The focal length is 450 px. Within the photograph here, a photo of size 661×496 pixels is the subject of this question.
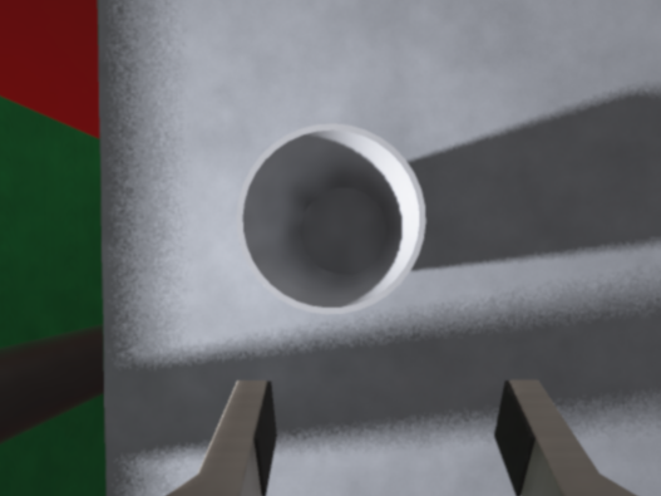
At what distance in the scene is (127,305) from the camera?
0.308 metres

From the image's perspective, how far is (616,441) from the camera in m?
0.271

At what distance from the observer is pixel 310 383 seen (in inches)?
11.56

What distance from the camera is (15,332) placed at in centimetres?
67.1

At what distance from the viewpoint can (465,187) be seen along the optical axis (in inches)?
11.26

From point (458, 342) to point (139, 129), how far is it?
0.255 meters

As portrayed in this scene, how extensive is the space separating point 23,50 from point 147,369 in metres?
1.370

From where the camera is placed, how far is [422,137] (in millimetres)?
290

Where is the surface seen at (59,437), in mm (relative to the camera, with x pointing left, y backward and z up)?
(451, -750, -317)

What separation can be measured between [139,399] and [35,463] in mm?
560

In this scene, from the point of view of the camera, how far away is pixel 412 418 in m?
0.286

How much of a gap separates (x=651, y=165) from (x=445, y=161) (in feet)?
0.418

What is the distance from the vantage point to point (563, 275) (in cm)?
27.8

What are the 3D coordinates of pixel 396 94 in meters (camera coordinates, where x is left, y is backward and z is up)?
(-0.044, -0.293, 0.099)

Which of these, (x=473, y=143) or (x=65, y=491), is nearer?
(x=473, y=143)

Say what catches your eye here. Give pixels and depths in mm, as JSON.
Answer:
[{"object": "cup", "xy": [330, 219], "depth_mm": 291}]
